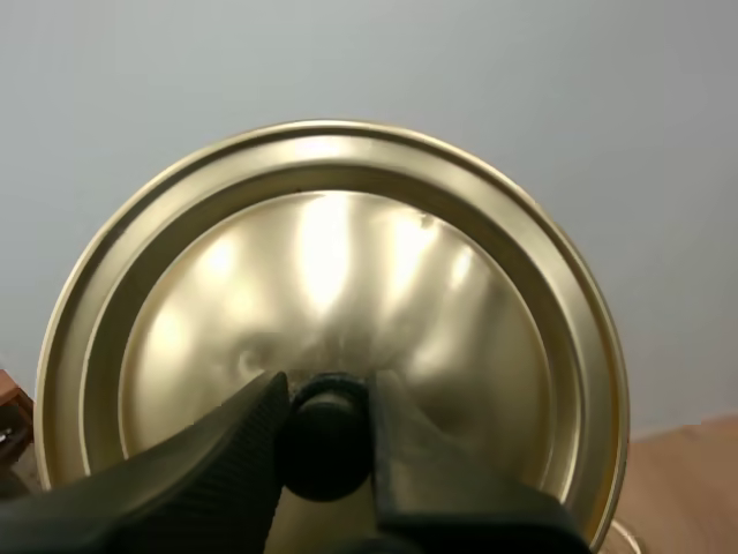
Need to know the nearer one: the black knob near (329, 446) or the gold lid near (336, 255). Answer: Should be the black knob.
Is point (219, 88) in excess of 79 cm from the lens? Yes or no? Answer: No
Point (694, 125) is how far from the camera? A rough figure will do. Answer: Approximately 36 cm.
Tell me how far it is between the black knob near (329, 446) and the gold lid near (336, 255). A rough figure will do. Answer: It's about 7 cm.
Is point (713, 304) more in the foreground than point (678, 49)? Yes or no? Answer: No
point (672, 324) or point (137, 127) nearer to camera Answer: Point (137, 127) is the nearer one.
